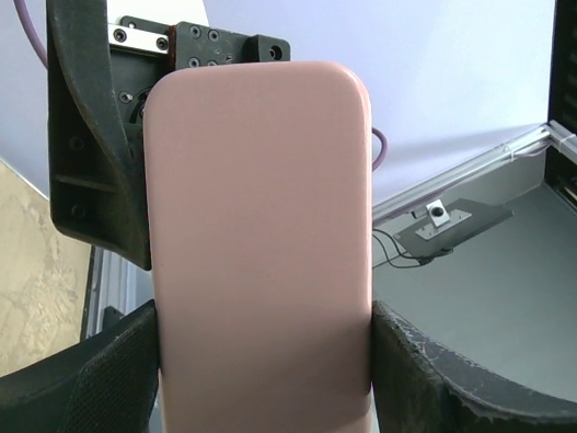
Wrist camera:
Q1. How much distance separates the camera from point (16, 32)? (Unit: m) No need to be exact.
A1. About 0.59 metres

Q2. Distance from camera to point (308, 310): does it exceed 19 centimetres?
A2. No

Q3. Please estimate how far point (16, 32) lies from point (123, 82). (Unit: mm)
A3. About 501 millimetres

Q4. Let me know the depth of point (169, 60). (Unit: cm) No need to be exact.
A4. About 22 centimetres

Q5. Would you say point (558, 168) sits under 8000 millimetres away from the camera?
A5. Yes

